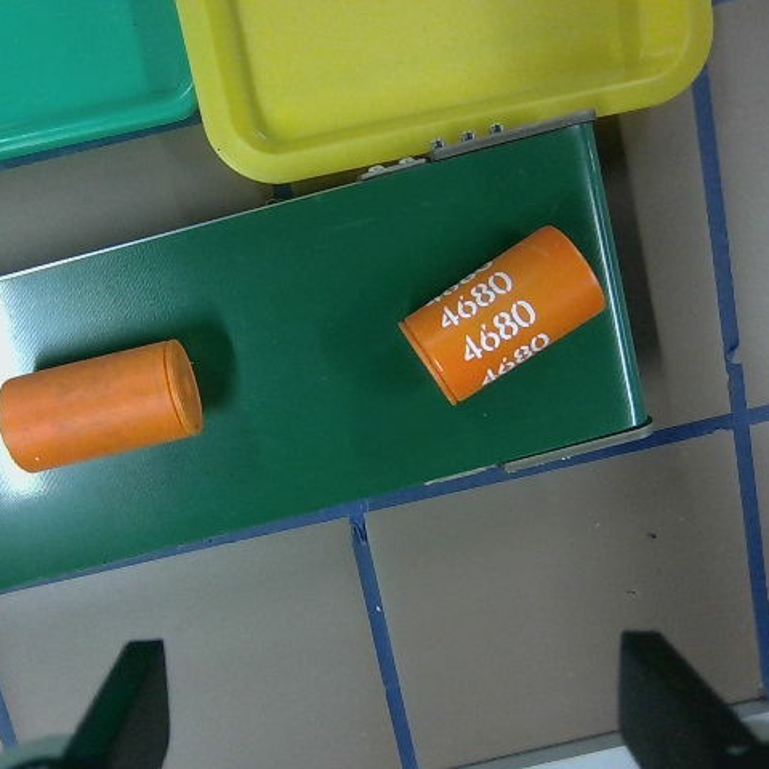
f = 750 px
**What forward distance along the gripper's pointing direction separates the fingertips from the yellow tray @ (314, 87)? A rough figure will do.**
27 centimeters

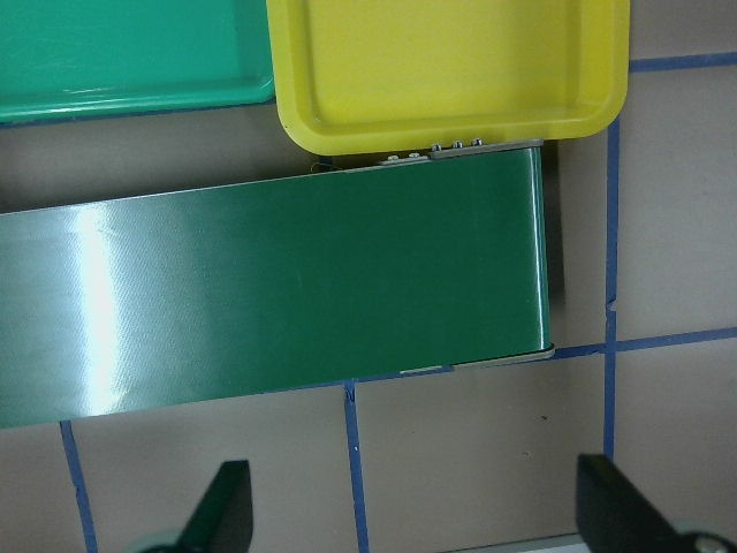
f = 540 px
**What forward distance along the gripper's pointing direction separates the fingertips from the green tray @ (272, 285)? A rough figure will do.**
22 centimeters

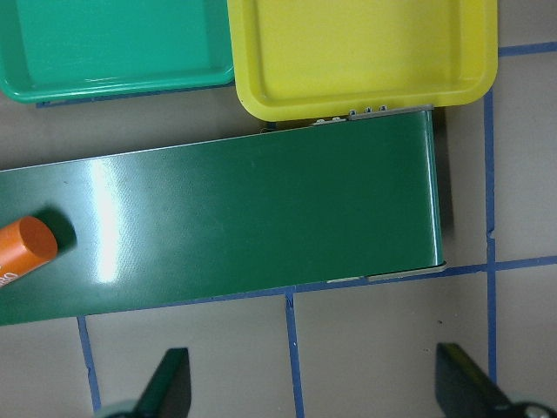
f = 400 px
**What forward distance along the gripper's pointing direction separates the fingertips from the yellow tray @ (314, 58)? A rough figure will do.**
29 centimeters

